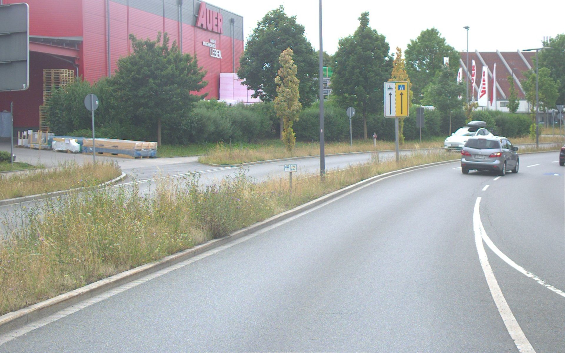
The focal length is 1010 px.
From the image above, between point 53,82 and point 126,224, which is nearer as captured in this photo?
point 126,224

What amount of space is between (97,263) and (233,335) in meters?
3.89

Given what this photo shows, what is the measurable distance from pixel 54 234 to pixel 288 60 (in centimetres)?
5292

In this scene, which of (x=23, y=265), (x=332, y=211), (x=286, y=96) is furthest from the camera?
(x=286, y=96)

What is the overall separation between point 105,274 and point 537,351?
18.0 feet

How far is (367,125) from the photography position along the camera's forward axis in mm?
79807

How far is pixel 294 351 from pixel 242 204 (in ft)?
33.4

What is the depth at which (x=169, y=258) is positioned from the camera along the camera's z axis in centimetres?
1324

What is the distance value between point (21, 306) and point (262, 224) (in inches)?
374

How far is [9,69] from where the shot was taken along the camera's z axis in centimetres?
2721

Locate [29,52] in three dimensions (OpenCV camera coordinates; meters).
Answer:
(-6.70, -3.19, 26.88)

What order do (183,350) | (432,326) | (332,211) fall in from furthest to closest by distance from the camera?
(332,211) > (432,326) > (183,350)

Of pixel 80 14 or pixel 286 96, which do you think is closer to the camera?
pixel 80 14

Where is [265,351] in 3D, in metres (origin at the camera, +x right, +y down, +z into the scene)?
(-0.12, 1.42, 8.06)

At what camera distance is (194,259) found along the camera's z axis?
45.4 ft

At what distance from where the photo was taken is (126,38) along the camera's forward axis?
66.6m

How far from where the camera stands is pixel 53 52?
5734 centimetres

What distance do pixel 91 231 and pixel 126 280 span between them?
1.69 meters

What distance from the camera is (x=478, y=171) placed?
40.6m

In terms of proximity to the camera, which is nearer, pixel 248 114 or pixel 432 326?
pixel 432 326

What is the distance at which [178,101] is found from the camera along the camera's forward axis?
54842 millimetres

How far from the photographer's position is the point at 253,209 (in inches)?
730

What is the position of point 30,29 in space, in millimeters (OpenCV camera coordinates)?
(-6679, -3805, 26896)
